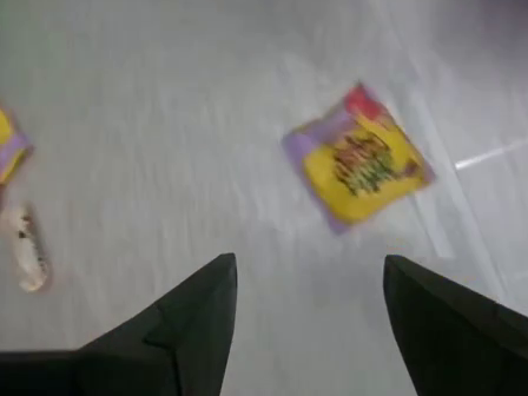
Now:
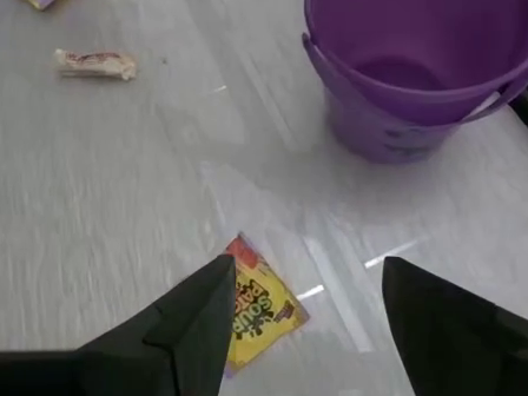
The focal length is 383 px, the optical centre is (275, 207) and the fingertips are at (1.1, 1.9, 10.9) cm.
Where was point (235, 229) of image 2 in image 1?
[354, 77]
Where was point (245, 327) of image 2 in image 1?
[361, 183]
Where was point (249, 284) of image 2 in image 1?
[367, 138]
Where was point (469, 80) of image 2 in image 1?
out of view
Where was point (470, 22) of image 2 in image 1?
out of view
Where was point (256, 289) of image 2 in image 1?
[375, 143]
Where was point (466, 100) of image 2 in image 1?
out of view
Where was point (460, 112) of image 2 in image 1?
out of view
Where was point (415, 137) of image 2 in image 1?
out of view
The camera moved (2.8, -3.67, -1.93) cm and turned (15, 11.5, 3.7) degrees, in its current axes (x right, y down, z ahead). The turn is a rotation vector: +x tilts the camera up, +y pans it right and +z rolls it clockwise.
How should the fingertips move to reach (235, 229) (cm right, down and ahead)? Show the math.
Match in image 1: (354, 77)
Lens distortion: small
Without the rotation = (354, 77) rotated by (-15, -11.5, -3.7) degrees = (269, 181)
Parallax in y = 181 − 229 = -48 px
Pixels from centre = 181 − 207 = -26 px
Depth = (focal length × move down − pixels from centre × move ahead) ÷ parallax = (383 × (-3.67) − (-26) × (-1.93)) ÷ (-48) = (-1405.61 − 50.18) ÷ (-48) = -1455.79 ÷ (-48) = 30.3 cm
Right of the camera = (x − centre x) × depth ÷ focal length = (235 − 275) × 30.3 ÷ 383 = -3.2 cm
Down from the camera = (y − centre y) × depth ÷ focal length = (229 − 207) × 30.3 ÷ 383 = 1.7 cm
From the fingertips = (right, down, depth) − fingertips = (-3.2, 1.7, 30.3) − (1.1, 1.9, 10.9) = (-4.3, -0.2, 19.4) cm
Between the fingers? no
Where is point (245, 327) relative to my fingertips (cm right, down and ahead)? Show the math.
Match in image 1: (361, 183)
Lens distortion: small
Without the rotation = (361, 183) rotated by (-15, -11.5, -3.7) degrees = (285, 281)
Parallax in y = 281 − 327 = -46 px
Pixels from centre = 281 − 207 = 74 px
Depth = (focal length × move down − pixels from centre × move ahead) ÷ parallax = (383 × (-3.67) − 74 × (-1.93)) ÷ (-46) = (-1405.61 − (-142.82)) ÷ (-46) = -1262.79 ÷ (-46) = 27.5 cm
Right of the camera = (x − centre x) × depth ÷ focal length = (245 − 275) × 27.5 ÷ 383 = -2.2 cm
Down from the camera = (y − centre y) × depth ÷ focal length = (327 − 207) × 27.5 ÷ 383 = 8.6 cm
From the fingertips = (right, down, depth) − fingertips = (-2.2, 8.6, 27.5) − (1.1, 1.9, 10.9) = (-3.3, 6.7, 16.6) cm
Between the fingers? no
